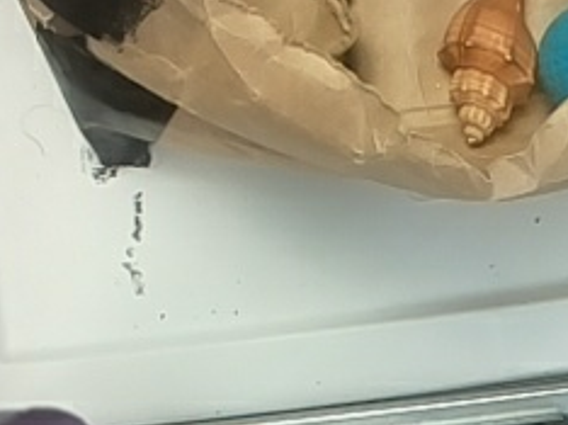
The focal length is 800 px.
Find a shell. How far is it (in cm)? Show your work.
Pixel: (489, 47)
Opposite edges: (449, 35), (528, 30)
Apparent span = sqrt((528 - 449)^2 + (35 - 30)^2) = 79 px
Real span ≈ 2.7 cm
Distance = focal length * real span / apparent span = 800 * 2.7 / 79 = 27.3 cm
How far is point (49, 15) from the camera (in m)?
0.172
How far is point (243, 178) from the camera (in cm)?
28.8
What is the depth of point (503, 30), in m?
0.265
